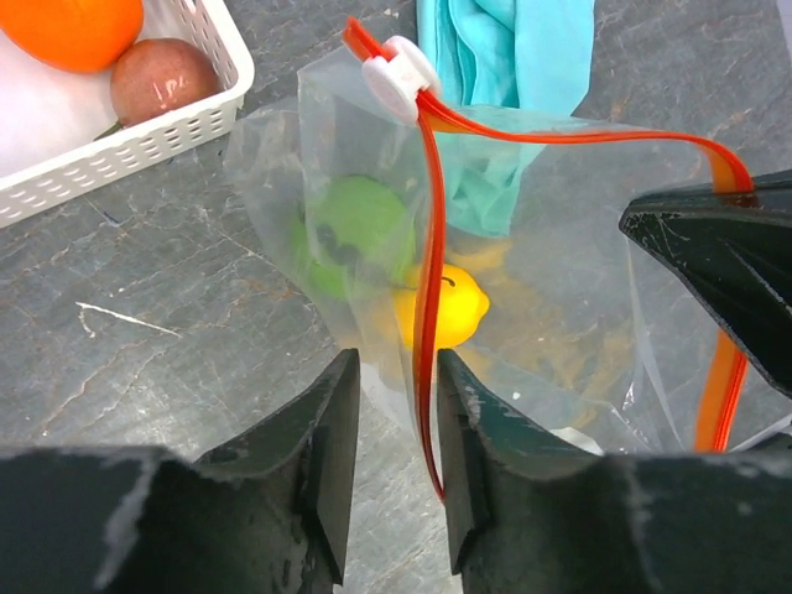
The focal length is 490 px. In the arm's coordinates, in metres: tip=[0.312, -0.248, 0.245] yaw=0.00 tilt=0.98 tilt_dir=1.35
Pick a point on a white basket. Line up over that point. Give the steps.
White basket: at (87, 167)
Where the gripper would land: (306, 342)
Error right in the image ~ -0.135 m
Error up in the image ~ 0.104 m
Image right, in the arm's axes = (cos(yaw), sin(yaw)) = (cos(0.00), sin(0.00)) = (1.000, 0.000)
Image up, in the arm's axes = (-sin(yaw), cos(yaw)) = (0.000, 1.000)
Move = error right * image right + error up * image up = -0.135 * (1.000, 0.000) + 0.104 * (0.000, 1.000) = (-0.135, 0.104) m
Goal = tip + move = (0.312, -0.248) + (-0.135, 0.104) = (0.177, -0.144) m
Length of the move = sqrt((-0.135)**2 + 0.104**2) = 0.170 m
Lined up to begin with (within 0.02 m)? 0.170 >= 0.02, so no
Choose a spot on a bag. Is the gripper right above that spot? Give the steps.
Bag: at (564, 318)
Where the gripper would land: (306, 342)
Error right in the image ~ 0.231 m
Error up in the image ~ 0.018 m
Image right, in the arm's axes = (cos(yaw), sin(yaw)) = (cos(0.00), sin(0.00)) = (1.000, 0.000)
Image up, in the arm's axes = (-sin(yaw), cos(yaw)) = (0.000, 1.000)
Move = error right * image right + error up * image up = 0.231 * (1.000, 0.000) + 0.018 * (0.000, 1.000) = (0.231, 0.018) m
Goal = tip + move = (0.312, -0.248) + (0.231, 0.018) = (0.543, -0.230) m
Length of the move = sqrt(0.231**2 + 0.018**2) = 0.232 m
Lined up (within 0.02 m)? 0.232 >= 0.02, so no
